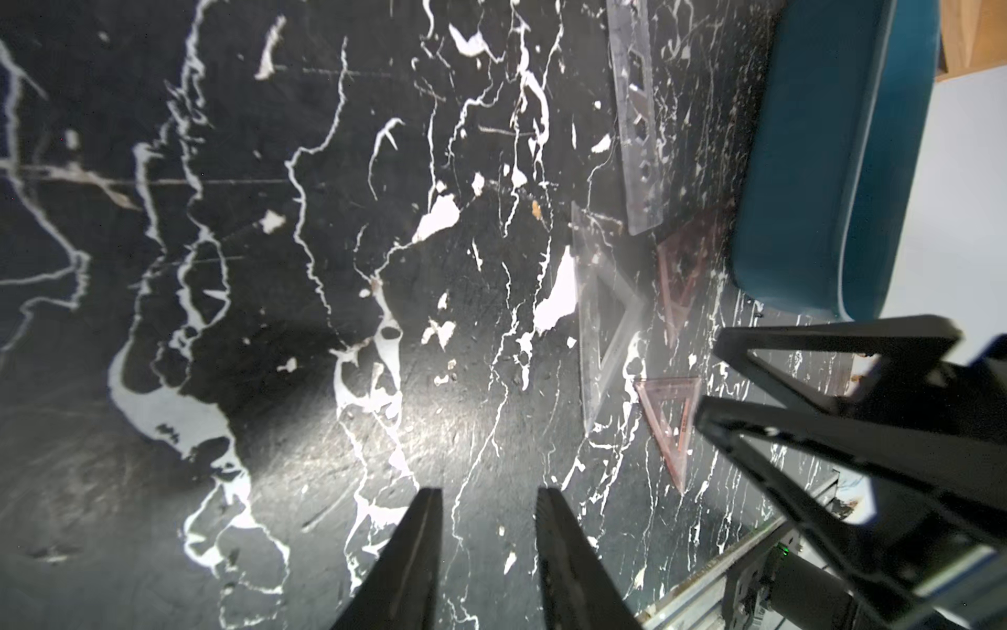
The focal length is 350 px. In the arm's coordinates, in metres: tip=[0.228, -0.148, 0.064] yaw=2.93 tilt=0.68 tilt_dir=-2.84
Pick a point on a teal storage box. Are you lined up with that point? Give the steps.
Teal storage box: at (827, 153)
Where the gripper would land if lowered vertically: (413, 425)
Error right in the image ≈ 0.251 m
Error up in the image ≈ 0.117 m
Image right, in the arm's axes = (cos(yaw), sin(yaw)) = (cos(2.93), sin(2.93)) = (-0.978, 0.210)
Image up, in the arm's axes = (-sin(yaw), cos(yaw)) = (-0.210, -0.978)
Move = error right · image right + error up · image up = 0.251 · (-0.978, 0.210) + 0.117 · (-0.210, -0.978) = (-0.270, -0.062) m
New position = tip + move = (0.228, -0.148) + (-0.270, -0.062) = (-0.042, -0.210) m
Length of the move = √((-0.270)² + (-0.062)²) = 0.277 m
Lined up (within 0.02 m)? 0.277 ≥ 0.02, so no
